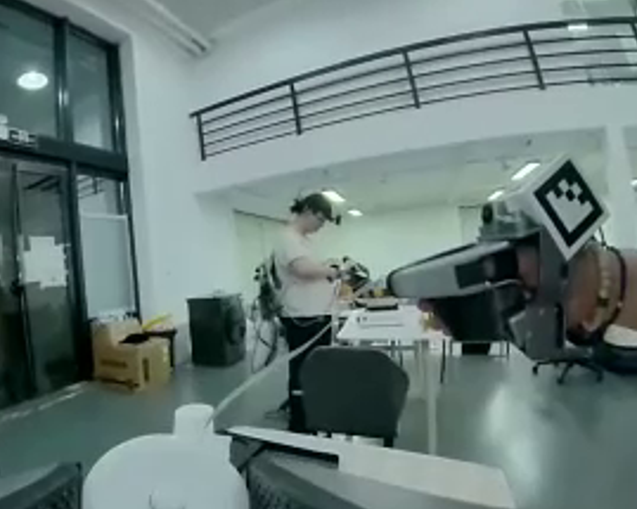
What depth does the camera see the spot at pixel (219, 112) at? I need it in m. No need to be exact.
Approx. 5.5 m
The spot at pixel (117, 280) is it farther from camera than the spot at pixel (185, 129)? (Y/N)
N
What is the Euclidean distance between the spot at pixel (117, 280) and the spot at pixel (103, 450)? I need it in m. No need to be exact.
Approx. 2.6 m
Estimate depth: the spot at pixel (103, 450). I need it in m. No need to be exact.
Approx. 1.9 m
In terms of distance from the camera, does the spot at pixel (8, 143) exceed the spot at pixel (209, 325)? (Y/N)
N
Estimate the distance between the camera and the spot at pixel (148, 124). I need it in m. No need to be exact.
Approx. 4.4 m
